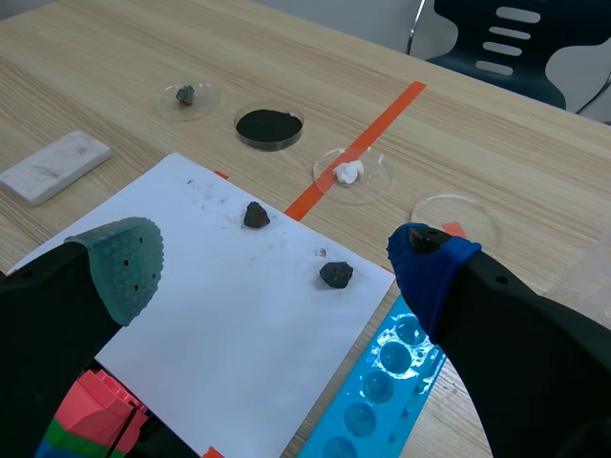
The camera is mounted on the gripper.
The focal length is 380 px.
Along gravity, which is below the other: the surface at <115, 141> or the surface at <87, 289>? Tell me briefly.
It's the surface at <115, 141>.

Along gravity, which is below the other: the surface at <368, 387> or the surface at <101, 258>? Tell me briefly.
It's the surface at <368, 387>.

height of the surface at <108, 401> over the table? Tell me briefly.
Its height is 3.7cm.

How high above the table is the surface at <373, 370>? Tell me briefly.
Its height is 7.3cm.

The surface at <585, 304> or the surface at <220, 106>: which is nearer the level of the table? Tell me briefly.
The surface at <220, 106> is lower.

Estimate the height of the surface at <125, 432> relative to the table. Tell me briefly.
Its height is 1.6cm.

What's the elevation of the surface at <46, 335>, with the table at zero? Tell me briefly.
Its height is 23.2cm.

